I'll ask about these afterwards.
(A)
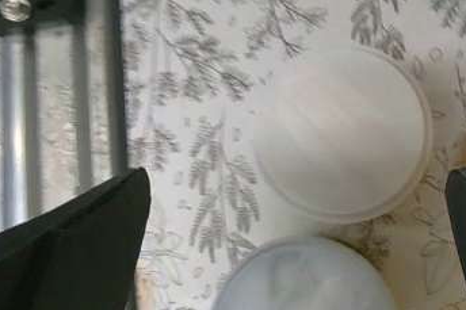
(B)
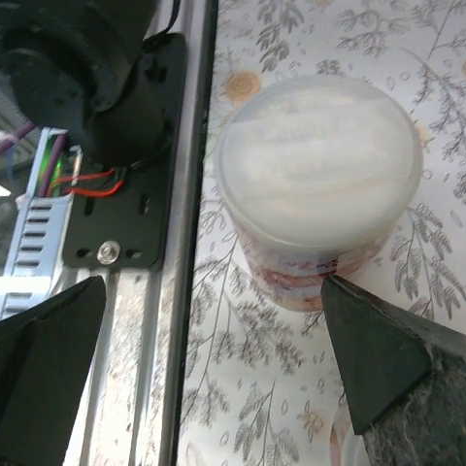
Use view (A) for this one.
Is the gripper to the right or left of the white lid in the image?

left

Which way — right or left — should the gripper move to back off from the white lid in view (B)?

left

